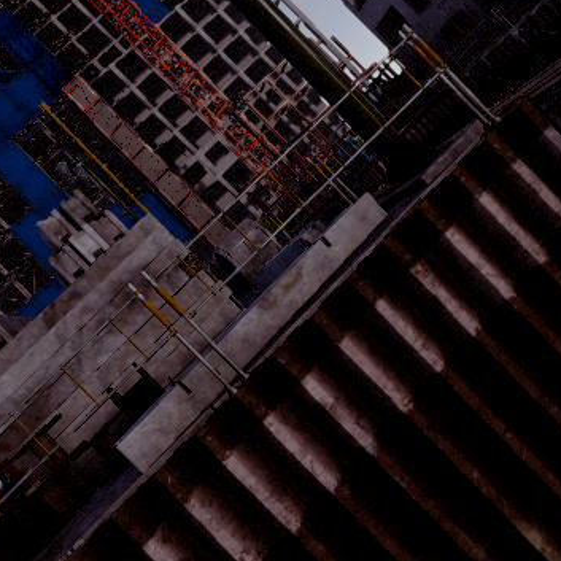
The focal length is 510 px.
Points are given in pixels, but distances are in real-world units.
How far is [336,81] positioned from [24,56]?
73.2 m

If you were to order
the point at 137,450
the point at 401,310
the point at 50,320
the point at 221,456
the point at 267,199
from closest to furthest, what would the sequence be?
the point at 221,456 → the point at 137,450 → the point at 401,310 → the point at 50,320 → the point at 267,199

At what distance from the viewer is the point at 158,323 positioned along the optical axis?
761 cm

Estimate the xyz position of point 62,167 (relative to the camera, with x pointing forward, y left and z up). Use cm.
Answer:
(2536, 1128, 583)

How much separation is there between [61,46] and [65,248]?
73.2 m

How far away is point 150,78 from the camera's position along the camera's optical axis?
222 feet

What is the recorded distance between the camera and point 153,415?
4844 mm

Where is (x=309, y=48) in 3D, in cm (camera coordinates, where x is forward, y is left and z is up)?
(639, -31, 277)

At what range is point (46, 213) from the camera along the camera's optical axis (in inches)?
2332

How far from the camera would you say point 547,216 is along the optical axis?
551 centimetres

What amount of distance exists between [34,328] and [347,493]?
200 inches

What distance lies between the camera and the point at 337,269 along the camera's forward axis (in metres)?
5.88

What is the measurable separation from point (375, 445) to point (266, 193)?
68.8m

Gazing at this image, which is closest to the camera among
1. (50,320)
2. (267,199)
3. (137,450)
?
(137,450)

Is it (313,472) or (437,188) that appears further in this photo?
(437,188)

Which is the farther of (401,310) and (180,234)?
(180,234)

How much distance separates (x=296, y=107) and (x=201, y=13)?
63.4ft

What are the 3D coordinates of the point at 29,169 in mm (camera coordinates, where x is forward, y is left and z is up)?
(59452, 30751, 13617)

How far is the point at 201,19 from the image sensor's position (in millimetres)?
73206

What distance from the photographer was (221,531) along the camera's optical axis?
4.33 m

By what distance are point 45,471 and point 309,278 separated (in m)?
4.64

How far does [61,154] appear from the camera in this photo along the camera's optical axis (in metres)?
63.0
